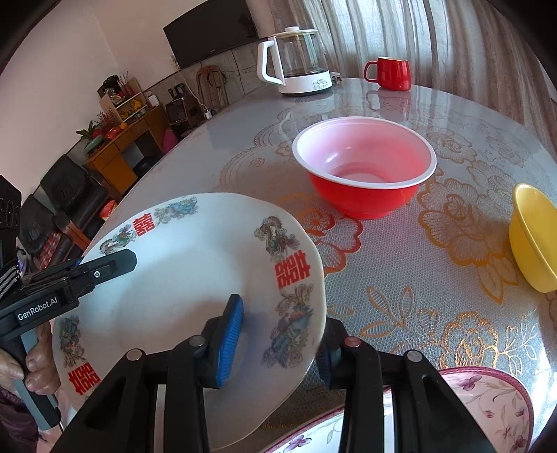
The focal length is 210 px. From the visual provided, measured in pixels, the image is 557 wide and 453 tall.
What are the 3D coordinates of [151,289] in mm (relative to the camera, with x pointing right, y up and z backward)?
(-101, -38, -153)

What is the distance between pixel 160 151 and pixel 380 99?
2773mm

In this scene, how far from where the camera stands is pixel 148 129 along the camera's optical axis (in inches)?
80.98

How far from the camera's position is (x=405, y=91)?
0.349m

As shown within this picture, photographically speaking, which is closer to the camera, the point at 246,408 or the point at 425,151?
the point at 246,408

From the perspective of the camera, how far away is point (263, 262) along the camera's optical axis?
131 mm

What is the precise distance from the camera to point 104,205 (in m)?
1.813

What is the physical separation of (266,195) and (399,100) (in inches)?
15.13

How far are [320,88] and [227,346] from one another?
508 millimetres

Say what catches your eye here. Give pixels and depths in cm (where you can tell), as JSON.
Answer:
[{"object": "large bowl", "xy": [364, 167], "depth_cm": 18.8}, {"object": "plate", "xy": [181, 279], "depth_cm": 15.4}, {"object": "small bowl", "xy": [533, 240]}]

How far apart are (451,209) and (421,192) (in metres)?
0.035

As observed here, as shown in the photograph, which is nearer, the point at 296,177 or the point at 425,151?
the point at 425,151

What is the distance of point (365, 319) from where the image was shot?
0.119 meters

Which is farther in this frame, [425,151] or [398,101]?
[398,101]

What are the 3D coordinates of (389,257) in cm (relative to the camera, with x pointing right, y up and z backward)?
(8.4, -1.0, -13.9)

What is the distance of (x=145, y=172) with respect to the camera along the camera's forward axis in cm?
229.8

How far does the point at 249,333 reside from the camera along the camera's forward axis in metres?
0.117

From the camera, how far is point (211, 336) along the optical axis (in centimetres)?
8.3
